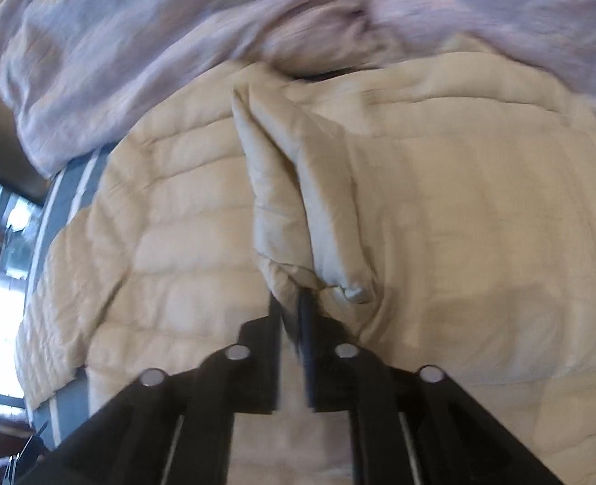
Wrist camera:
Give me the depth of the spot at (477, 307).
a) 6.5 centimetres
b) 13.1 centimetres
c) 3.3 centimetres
b) 13.1 centimetres
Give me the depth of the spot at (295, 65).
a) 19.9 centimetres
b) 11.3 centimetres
a) 19.9 centimetres
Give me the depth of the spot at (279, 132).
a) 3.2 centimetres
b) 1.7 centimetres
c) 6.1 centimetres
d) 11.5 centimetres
d) 11.5 centimetres
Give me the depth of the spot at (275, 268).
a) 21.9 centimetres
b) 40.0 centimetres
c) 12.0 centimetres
c) 12.0 centimetres
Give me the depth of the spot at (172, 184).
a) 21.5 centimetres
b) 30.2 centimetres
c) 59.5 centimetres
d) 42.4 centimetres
a) 21.5 centimetres
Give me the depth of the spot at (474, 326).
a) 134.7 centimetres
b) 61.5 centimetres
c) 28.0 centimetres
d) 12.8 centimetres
d) 12.8 centimetres
